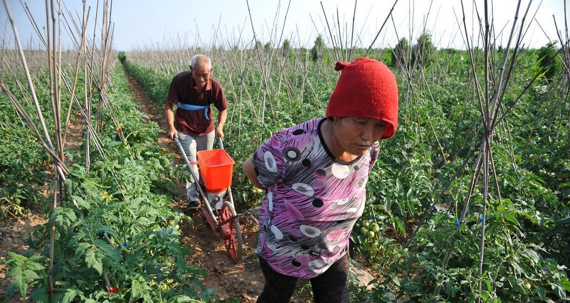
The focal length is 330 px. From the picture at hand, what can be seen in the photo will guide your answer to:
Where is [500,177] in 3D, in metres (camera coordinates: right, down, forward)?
(1.92, 0.23, 2.98)

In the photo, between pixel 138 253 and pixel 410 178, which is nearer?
pixel 138 253

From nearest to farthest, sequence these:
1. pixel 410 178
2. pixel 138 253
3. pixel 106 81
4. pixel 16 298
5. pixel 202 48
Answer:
1. pixel 138 253
2. pixel 16 298
3. pixel 410 178
4. pixel 106 81
5. pixel 202 48

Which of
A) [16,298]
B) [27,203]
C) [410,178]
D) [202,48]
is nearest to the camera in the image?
[16,298]

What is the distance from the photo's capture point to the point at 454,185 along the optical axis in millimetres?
2359

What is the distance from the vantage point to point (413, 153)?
343cm

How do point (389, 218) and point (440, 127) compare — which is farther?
point (440, 127)

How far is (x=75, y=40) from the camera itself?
114 inches

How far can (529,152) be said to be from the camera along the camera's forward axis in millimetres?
3963

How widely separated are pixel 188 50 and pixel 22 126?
34.9ft

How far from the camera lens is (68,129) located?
6977 millimetres

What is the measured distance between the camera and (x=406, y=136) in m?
4.09

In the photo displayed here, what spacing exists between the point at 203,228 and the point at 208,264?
0.59m

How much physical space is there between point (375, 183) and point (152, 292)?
1920mm

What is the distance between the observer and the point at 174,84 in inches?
129

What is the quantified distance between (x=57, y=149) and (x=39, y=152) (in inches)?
123

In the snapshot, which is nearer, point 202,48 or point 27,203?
point 27,203

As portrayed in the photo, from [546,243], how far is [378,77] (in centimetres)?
198

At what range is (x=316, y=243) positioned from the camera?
59.2 inches

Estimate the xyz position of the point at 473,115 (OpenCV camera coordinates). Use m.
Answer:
(2.90, -0.55, 5.15)

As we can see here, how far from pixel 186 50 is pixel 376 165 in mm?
17055

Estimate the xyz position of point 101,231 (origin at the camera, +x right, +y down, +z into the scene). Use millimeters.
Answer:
(-896, 391, 1632)

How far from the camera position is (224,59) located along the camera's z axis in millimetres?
7434
